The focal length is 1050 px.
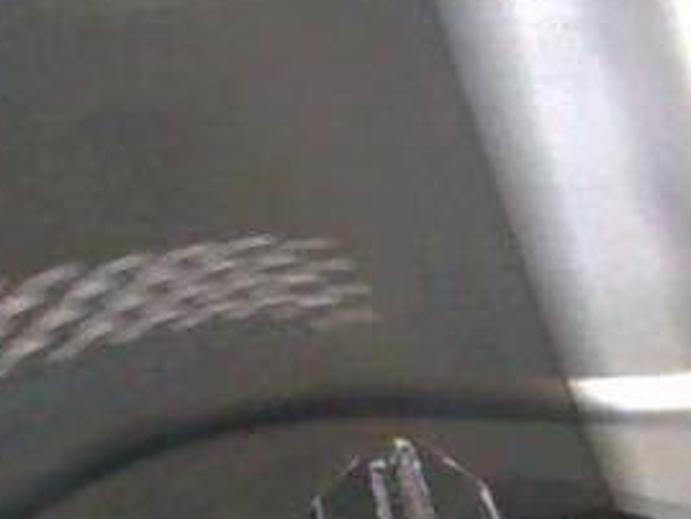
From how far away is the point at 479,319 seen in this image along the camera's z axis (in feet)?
1.28

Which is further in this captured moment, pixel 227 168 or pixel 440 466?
pixel 227 168

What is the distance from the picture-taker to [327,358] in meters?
0.37

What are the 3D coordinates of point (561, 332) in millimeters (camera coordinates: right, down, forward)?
(82, 29, 404)

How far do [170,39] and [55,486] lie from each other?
15.0cm

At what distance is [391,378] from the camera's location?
1.244ft

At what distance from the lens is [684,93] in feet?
2.18

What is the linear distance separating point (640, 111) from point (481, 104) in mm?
299

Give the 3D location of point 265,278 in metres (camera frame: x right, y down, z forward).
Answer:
(-0.028, 0.007, 0.360)

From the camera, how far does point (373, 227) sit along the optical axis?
0.38 metres

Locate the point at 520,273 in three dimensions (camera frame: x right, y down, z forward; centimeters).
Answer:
(6.4, 0.6, 39.5)

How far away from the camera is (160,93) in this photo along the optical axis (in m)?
0.34

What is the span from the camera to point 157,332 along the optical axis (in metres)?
0.34

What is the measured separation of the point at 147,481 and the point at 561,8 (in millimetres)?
406

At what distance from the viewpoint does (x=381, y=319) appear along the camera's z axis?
37.7 cm

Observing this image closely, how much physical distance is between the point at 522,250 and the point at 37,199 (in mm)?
179

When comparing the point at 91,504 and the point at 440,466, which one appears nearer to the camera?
the point at 440,466

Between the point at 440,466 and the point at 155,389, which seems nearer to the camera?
the point at 440,466

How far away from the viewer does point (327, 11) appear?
14.44 inches

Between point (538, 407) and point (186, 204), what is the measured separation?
6.13 inches

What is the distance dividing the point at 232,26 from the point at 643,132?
37.5cm
